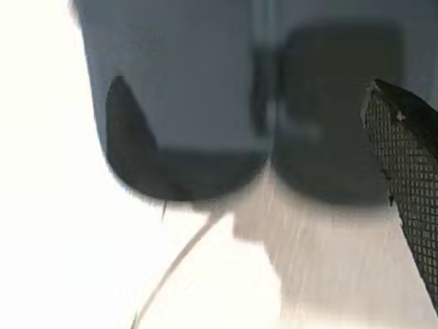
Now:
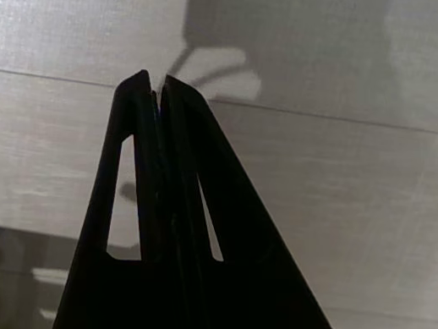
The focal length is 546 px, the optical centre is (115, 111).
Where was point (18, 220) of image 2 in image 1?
out of view
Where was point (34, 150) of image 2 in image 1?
out of view
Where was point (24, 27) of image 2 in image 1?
out of view
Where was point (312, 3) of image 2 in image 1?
out of view
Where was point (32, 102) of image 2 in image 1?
out of view
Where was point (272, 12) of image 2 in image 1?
out of view
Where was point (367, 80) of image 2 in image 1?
out of view
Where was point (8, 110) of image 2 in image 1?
out of view
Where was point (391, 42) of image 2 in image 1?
out of view
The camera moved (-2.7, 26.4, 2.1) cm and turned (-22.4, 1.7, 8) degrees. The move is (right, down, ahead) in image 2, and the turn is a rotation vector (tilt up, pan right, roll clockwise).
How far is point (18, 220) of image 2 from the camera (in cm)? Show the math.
Match in image 1: out of view, so can't triangulate
Depth ≈ 47.8 cm
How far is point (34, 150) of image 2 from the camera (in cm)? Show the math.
Match in image 1: out of view, so can't triangulate
Depth ≈ 45.4 cm
